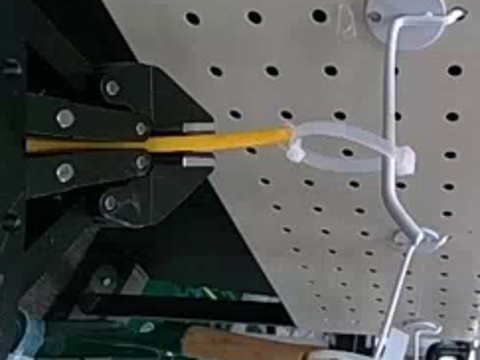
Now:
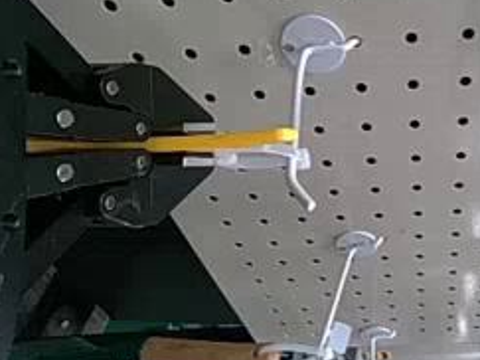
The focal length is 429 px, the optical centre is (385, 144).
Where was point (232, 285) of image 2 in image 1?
[275, 268]
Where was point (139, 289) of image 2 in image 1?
[178, 254]
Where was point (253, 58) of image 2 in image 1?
[329, 27]
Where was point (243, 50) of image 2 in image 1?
[318, 16]
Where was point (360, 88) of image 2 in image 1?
[453, 70]
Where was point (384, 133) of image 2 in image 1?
[471, 125]
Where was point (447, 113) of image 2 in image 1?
out of view
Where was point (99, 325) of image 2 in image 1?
[139, 283]
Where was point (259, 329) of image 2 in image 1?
[299, 312]
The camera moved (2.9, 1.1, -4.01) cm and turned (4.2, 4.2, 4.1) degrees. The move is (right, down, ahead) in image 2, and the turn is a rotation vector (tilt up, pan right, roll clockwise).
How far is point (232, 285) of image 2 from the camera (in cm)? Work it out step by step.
In image 1: (275, 268)
Lens distortion: small
Without the rotation = (275, 268) rotated by (-4.2, -4.2, -4.1) degrees = (248, 315)
Disparity in y = 315 − 285 = 30 px
Pixels from centre = 315 − 144 = 171 px
Depth = (focal length × move down − pixels from centre × move ahead) ÷ disparity = (429 × 1.1 − 171 × (-4.01)) ÷ 30 = (471.9 − (-685.71)) ÷ 30 = 1157.61 ÷ 30 = 38.6 cm
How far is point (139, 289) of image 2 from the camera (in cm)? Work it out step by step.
In image 1: (178, 254)
Lens distortion: small
Without the rotation = (178, 254) rotated by (-4.2, -4.2, -4.1) degrees = (142, 310)
Disparity in y = 310 − 289 = 21 px
Pixels from centre = 310 − 144 = 166 px
Depth = (focal length × move down − pixels from centre × move ahead) ÷ disparity = (429 × 1.1 − 166 × (-4.01)) ÷ 21 = (471.9 − (-665.66)) ÷ 21 = 1137.56 ÷ 21 = 54.2 cm
